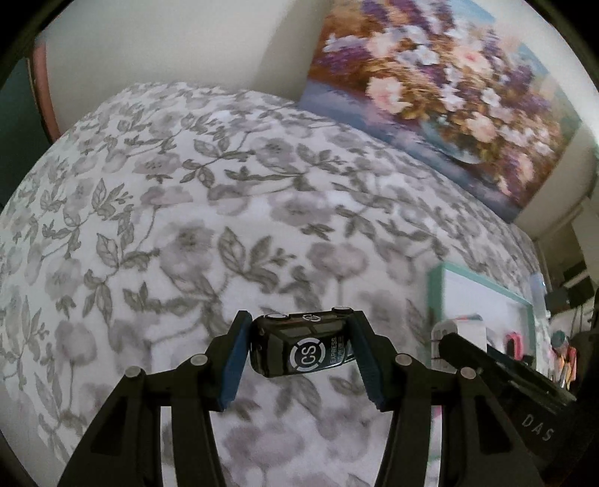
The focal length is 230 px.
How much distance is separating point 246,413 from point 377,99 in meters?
0.492

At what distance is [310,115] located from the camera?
379mm

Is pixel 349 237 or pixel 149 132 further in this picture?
pixel 149 132

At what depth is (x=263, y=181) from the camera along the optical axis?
0.271 metres

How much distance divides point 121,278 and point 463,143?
58.5cm

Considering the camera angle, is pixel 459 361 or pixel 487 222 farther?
pixel 487 222

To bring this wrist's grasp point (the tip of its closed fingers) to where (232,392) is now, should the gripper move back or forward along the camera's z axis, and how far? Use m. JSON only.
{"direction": "back", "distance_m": 0.056}

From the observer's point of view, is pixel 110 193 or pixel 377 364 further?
pixel 110 193

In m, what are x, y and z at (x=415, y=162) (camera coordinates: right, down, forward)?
(0.230, -0.186, 0.383)

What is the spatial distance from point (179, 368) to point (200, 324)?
0.393 ft

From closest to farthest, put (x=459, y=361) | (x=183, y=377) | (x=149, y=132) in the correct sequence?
(x=183, y=377) → (x=459, y=361) → (x=149, y=132)

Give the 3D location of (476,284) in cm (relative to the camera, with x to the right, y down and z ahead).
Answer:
(25.5, 4.0, 25.7)

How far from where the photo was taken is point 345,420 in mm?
167

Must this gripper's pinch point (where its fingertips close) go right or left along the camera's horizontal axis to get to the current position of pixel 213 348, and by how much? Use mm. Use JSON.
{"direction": "left", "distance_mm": 35}

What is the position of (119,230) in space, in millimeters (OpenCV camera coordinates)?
(-199, -29, 199)

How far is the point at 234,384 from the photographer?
0.079 metres

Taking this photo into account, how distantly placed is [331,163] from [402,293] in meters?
0.208

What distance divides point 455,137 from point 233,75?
0.502 m

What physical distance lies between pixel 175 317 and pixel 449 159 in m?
0.527

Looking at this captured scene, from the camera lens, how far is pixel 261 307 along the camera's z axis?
7.95 inches

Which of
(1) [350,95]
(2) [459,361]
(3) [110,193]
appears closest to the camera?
(2) [459,361]

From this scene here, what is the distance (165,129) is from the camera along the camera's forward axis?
0.951ft

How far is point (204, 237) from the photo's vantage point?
0.219 meters

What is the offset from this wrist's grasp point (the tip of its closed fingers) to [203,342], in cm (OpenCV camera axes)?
(-8.1, 3.8, 4.5)

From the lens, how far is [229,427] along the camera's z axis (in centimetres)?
14.6

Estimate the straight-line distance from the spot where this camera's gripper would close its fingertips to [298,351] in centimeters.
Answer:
3.1

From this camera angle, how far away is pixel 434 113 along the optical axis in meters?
0.313
